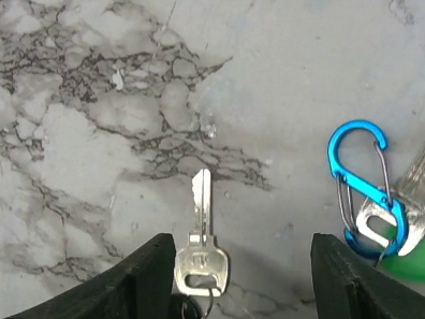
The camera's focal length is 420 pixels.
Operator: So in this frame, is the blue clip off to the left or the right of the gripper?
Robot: right
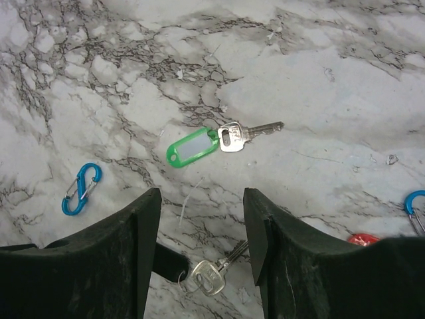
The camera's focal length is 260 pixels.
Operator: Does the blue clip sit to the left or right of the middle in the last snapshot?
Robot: left
